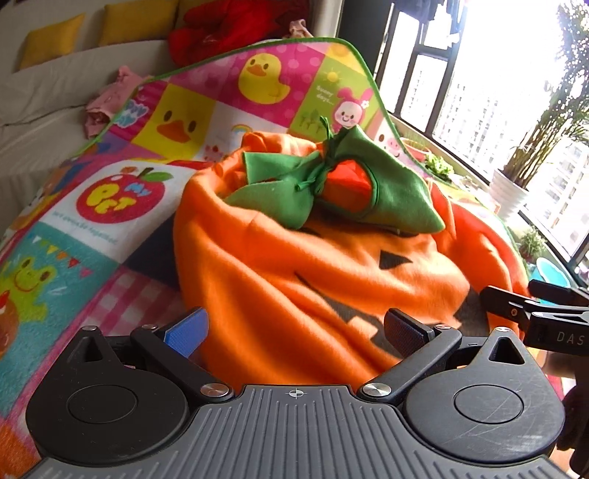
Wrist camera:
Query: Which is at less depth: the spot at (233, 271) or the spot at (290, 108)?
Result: The spot at (233, 271)
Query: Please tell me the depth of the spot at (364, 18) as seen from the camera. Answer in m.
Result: Around 0.844 m
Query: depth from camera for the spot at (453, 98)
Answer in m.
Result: Around 2.175 m
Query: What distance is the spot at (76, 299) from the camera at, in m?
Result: Around 0.187 m
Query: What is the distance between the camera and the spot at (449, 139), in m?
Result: Around 2.362 m
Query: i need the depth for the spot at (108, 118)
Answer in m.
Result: Around 0.618 m
